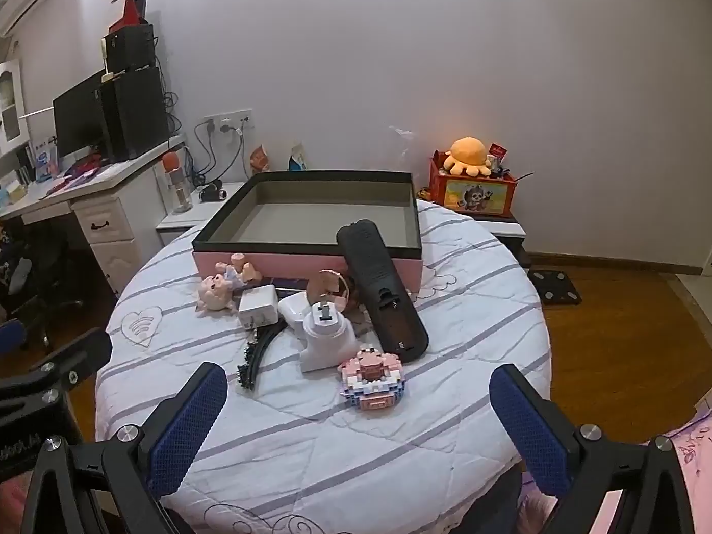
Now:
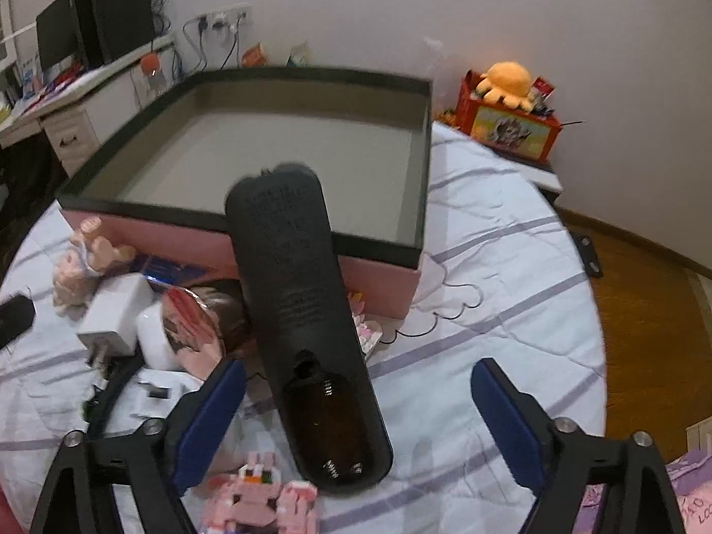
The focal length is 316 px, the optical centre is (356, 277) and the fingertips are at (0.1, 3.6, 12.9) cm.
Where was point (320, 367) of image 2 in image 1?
[391, 294]
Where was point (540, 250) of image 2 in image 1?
[487, 256]
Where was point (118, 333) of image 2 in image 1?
[272, 307]
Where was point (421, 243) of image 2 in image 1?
[421, 255]
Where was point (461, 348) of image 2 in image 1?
[449, 300]
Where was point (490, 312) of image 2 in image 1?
[462, 285]
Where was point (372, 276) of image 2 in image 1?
[402, 266]
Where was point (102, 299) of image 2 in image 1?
[248, 297]
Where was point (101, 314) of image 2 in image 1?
[253, 302]
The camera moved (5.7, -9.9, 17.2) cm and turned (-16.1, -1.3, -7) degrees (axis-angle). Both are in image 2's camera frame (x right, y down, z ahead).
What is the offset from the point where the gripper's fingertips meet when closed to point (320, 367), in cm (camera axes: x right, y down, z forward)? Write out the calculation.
Match in image 1: (391, 294)
Lens distortion: small
Without the rotation = (391, 294) rotated by (16.1, 1.3, 7) degrees = (402, 209)
Disparity in y = 209 - 367 = -158 px
Pixels from centre = 209 - 277 = -68 px
Depth = (focal length · move down - pixels from centre · move ahead) / disparity = (316 · (-9.9) - (-68) · 17.2) / (-158) = (-3128.4 - (-1169.6)) / (-158) = -1958.8 / (-158) = 12.4 cm
Right of the camera = (x - centre x) · depth / focal length = (320 - 356) · 12.4 / 316 = -1.4 cm
Down from the camera = (y - centre y) · depth / focal length = (367 - 277) · 12.4 / 316 = 3.5 cm
Offset = (right, down, depth) - fingertips = (-1.4, 3.5, 12.4) - (0.1, 3.6, 12.9) = (-1.5, -0.1, -0.5) cm
If I closed now, would that point be between the fingertips? yes
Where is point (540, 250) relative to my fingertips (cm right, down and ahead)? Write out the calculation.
Match in image 1: (487, 256)
Lens distortion: significant, but it mostly cancels in the depth
Without the rotation = (487, 256) rotated by (16.1, 1.3, 7) degrees = (510, 180)
Disparity in y = 180 - 250 = -70 px
Pixels from centre = 180 - 277 = -97 px
Depth = (focal length · move down - pixels from centre · move ahead) / disparity = (316 · (-9.9) - (-97) · 17.2) / (-70) = (-3128.4 - (-1668.4)) / (-70) = -1460 / (-70) = 20.9 cm
Right of the camera ≈ 14.0 cm
Down from the camera ≈ -2.1 cm
Offset = (right, down, depth) - fingertips = (14.0, -2.1, 20.9) - (0.1, 3.6, 12.9) = (13.9, -5.7, 8.0) cm
If I closed now, would that point be between the fingertips? no
